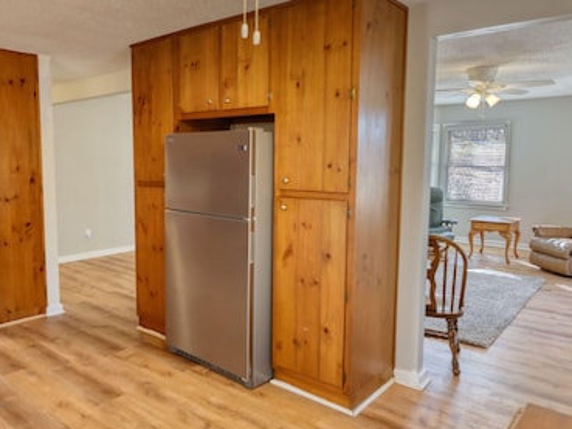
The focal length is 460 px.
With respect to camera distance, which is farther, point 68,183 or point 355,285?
point 68,183

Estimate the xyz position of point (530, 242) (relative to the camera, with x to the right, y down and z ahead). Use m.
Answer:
(3.17, 0.35, 6.76)

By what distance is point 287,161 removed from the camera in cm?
277

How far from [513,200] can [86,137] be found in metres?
6.62

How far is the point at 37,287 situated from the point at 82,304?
1.81 feet

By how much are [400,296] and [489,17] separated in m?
1.68

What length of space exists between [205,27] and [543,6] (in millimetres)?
1903

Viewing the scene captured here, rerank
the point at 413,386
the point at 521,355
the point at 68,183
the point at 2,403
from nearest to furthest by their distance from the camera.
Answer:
the point at 2,403
the point at 413,386
the point at 521,355
the point at 68,183

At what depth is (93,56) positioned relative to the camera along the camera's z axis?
150 inches

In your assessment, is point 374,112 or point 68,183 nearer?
point 374,112

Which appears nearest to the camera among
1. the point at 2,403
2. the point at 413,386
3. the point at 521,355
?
the point at 2,403

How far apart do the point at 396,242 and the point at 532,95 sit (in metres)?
5.42

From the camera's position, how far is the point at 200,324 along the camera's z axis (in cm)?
308

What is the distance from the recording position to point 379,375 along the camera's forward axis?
296 centimetres

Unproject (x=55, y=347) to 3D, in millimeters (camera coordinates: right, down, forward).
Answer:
(-1742, 1005, 3284)

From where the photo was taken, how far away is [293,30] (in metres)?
2.66

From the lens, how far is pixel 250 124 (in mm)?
3306

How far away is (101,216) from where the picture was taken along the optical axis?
6.35 meters

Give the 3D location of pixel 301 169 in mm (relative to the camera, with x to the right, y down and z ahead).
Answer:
(74, -266, 2723)

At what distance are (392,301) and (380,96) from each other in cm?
127

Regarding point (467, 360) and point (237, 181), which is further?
point (467, 360)

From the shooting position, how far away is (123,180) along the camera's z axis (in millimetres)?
6617

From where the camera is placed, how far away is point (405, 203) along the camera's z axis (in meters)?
2.99
